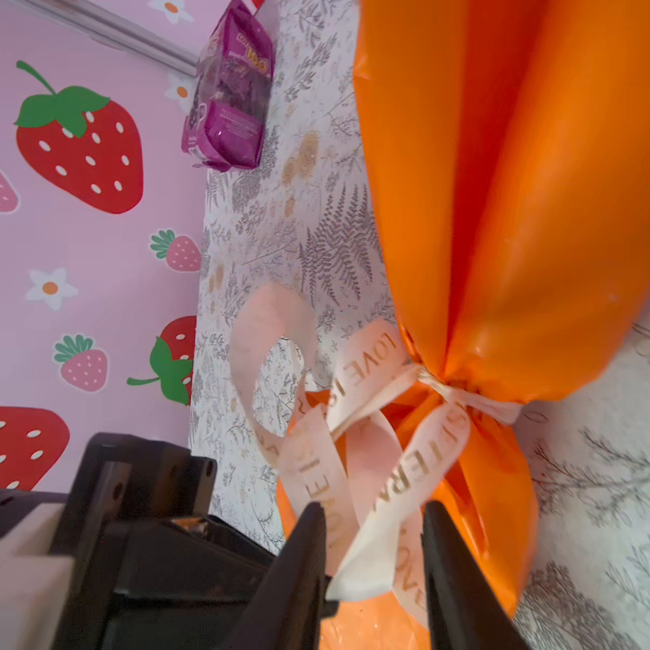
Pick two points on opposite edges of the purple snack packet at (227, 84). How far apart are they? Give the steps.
True size ≈ 9.3 cm
Edges: (197, 79), (269, 91)
Size in the image = √((269 - 197)² + (91 - 79)²) = 73 px
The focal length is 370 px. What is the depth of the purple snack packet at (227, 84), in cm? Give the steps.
Depth = focal length · true size / size in the image = 370 · 9.3 / 73 = 47.1 cm
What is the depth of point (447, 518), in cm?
8.5
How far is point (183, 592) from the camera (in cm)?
12.7
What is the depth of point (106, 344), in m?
0.63
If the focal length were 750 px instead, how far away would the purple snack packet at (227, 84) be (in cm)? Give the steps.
Depth = focal length · true size / size in the image = 750 · 9.3 / 73 = 95.5 cm
